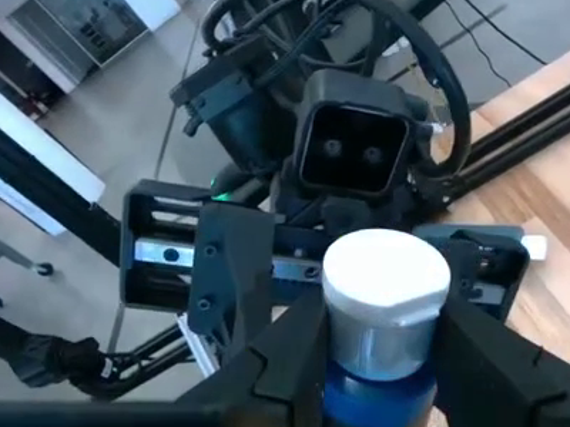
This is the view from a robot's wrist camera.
Does the spot at 113,70 sit beyond the 770 cm mark from the camera? Yes or no? No
the spot at 258,145 further from lens than the spot at 205,278
Yes or no? Yes
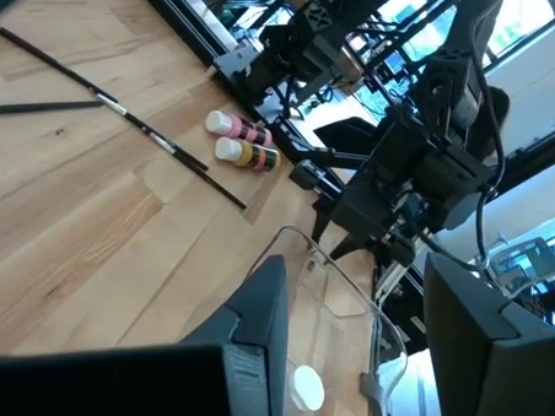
Does the spot at 505,31 sit beyond the 540 cm mark from the camera? Yes or no? No
the spot at 213,195 further from lens than the spot at 276,131
Yes or no? No
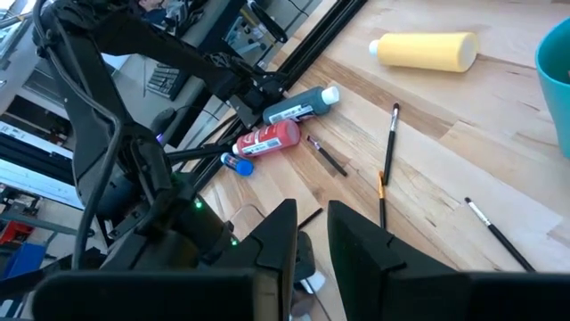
Does the spot at 219,300 sit beyond the 8 cm mark from the camera? Yes or no? No
the spot at 429,17 further from lens than the spot at 533,163
Yes or no? Yes
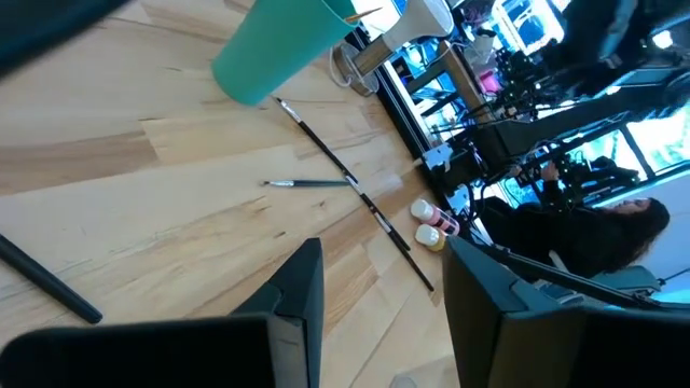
Does the spot at 201,133 sit beyond the 12 cm mark from the camera? Yes or no? Yes
the spot at 342,209 further from lens than the spot at 345,356
Yes or no? Yes
